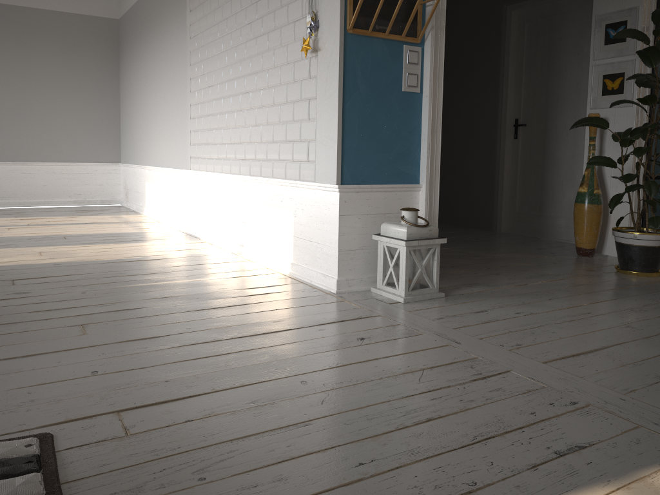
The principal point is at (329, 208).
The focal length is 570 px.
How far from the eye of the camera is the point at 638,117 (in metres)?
4.39

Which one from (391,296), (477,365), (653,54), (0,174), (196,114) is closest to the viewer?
(477,365)

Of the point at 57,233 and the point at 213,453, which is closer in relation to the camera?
the point at 213,453

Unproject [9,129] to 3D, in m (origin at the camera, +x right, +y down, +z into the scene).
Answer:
(-4.20, -1.04, 7.48)

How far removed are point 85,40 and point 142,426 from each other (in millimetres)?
7496

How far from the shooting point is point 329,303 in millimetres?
2925

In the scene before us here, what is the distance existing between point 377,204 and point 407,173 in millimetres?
274

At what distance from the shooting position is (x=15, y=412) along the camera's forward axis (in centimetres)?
163

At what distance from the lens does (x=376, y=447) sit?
147cm

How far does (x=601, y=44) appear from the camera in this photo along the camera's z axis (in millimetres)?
4581

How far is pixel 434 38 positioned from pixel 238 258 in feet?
6.66

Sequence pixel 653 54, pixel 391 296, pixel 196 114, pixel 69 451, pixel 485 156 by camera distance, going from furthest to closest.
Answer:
pixel 485 156 > pixel 196 114 > pixel 653 54 > pixel 391 296 > pixel 69 451

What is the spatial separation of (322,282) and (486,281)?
1.03 meters

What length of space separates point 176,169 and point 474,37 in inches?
135

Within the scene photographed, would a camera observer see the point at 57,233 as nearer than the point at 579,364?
No

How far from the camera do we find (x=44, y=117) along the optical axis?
25.2 feet

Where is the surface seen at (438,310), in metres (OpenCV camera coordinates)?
(0.54, 0.51, 2.81)

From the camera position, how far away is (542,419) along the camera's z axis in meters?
1.65

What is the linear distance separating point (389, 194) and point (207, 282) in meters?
1.18

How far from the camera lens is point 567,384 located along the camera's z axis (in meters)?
1.91

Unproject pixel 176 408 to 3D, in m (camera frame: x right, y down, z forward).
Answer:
(-0.45, 0.59, 1.68)

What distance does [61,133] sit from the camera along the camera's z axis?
7.80 meters

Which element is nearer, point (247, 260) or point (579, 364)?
point (579, 364)
